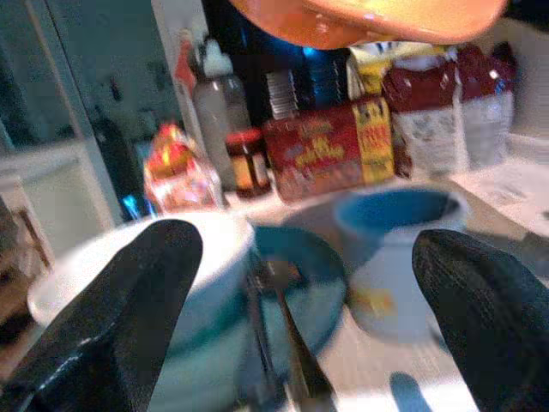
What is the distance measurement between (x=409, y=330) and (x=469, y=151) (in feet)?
1.129

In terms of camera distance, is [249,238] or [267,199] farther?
[267,199]

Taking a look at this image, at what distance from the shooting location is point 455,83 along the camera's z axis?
1.472ft

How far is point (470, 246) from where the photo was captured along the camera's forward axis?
0.080 meters

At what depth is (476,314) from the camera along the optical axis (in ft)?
0.235

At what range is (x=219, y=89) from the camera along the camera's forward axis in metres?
0.562

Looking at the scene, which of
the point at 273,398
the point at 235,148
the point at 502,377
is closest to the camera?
the point at 502,377

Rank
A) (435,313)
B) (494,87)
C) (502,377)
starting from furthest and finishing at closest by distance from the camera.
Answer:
1. (494,87)
2. (435,313)
3. (502,377)

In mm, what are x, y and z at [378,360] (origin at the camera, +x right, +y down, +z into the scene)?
(62, 94, 210)

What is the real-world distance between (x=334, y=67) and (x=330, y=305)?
52.2 centimetres

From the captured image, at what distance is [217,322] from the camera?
233 mm

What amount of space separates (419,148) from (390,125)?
0.166ft

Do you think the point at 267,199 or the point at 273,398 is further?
the point at 267,199

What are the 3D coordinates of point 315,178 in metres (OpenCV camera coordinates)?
(0.055, -0.037, 0.496)

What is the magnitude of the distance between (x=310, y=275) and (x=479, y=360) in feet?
0.683

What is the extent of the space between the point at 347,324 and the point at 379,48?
545 millimetres

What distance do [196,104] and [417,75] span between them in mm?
341

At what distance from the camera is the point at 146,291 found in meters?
0.069

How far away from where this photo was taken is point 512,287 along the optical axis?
6.5 cm

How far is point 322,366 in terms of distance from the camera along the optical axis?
0.701ft

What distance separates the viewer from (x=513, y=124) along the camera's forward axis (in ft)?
1.588

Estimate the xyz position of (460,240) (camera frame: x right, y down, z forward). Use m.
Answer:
(0.045, 0.009, 0.085)

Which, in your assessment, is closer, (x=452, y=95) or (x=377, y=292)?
(x=377, y=292)
